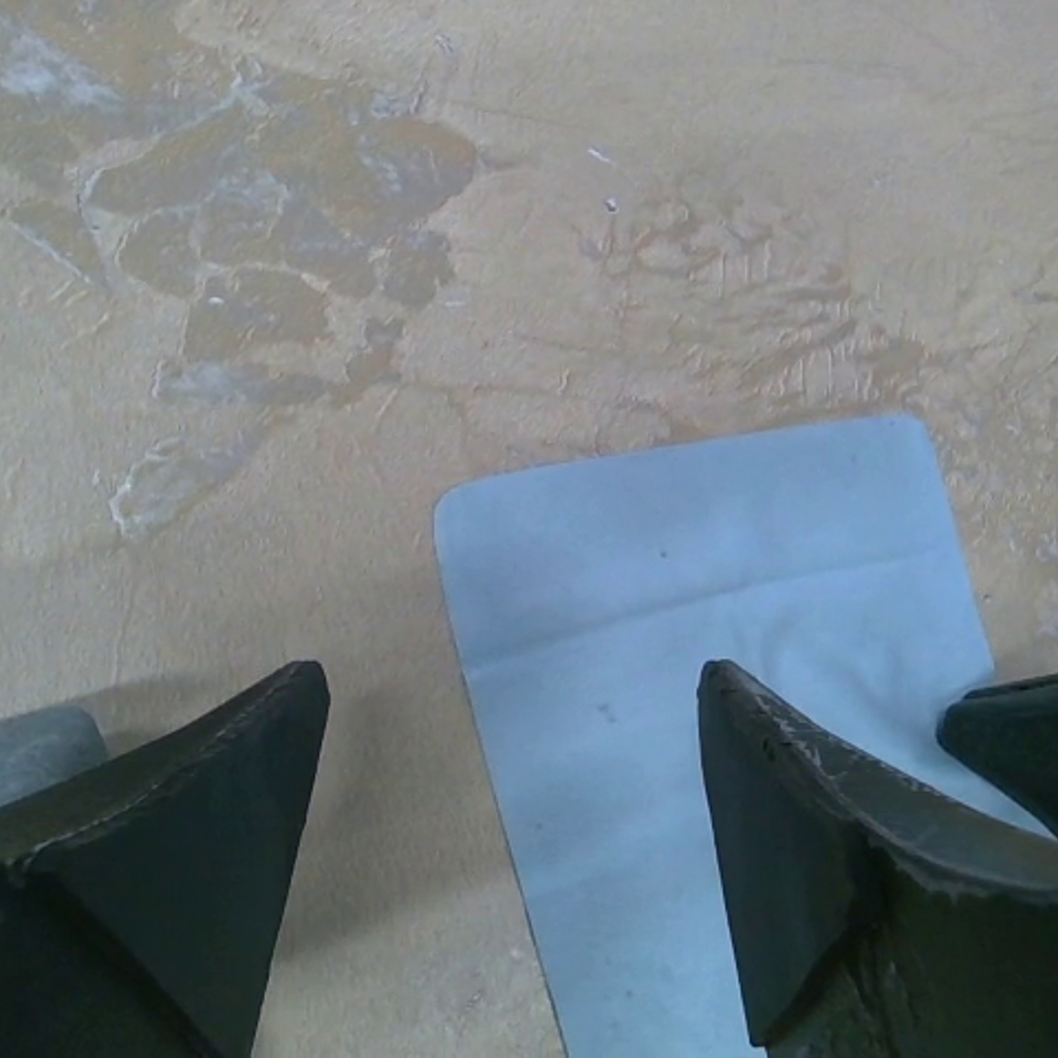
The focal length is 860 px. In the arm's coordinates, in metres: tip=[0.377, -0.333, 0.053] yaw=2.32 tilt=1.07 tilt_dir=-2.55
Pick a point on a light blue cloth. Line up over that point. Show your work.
Light blue cloth: at (790, 552)
Spot straight below the gripper: (469, 688)
Gap right in the image ≈ 0.078 m
Gap up in the image ≈ 0.034 m
Image right, in the arm's axes = (cos(yaw), sin(yaw)) = (cos(2.32), sin(2.32)) = (-0.681, 0.732)
Image up, in the arm's axes = (-sin(yaw), cos(yaw)) = (-0.732, -0.681)
Move = gap right * image right + gap up * image up = 0.078 * (-0.681, 0.732) + 0.034 * (-0.732, -0.681) = (-0.078, 0.034) m
Goal = tip + move = (0.377, -0.333) + (-0.078, 0.034) = (0.299, -0.299) m
Length of the move = sqrt((-0.078)^2 + 0.034^2) = 0.085 m
Lined up to begin with (within 0.02 m)? 0.085 >= 0.02, so no
